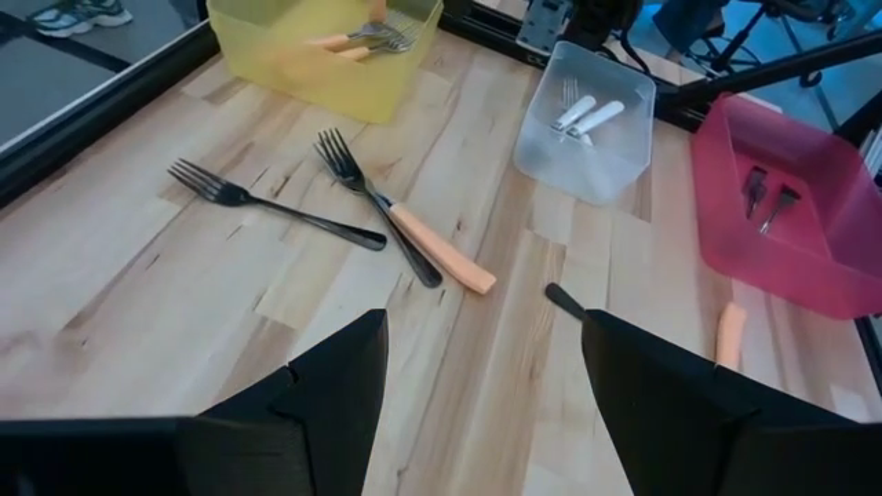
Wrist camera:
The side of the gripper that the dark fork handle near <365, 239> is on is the left.
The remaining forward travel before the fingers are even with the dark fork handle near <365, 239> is 25.4 cm.
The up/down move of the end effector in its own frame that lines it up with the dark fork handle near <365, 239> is 6.0 cm down.
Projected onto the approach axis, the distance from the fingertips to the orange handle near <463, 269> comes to 24.1 cm.
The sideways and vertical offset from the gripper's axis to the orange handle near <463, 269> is 0.4 cm right and 8.2 cm down.
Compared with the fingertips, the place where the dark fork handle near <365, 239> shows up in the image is higher.
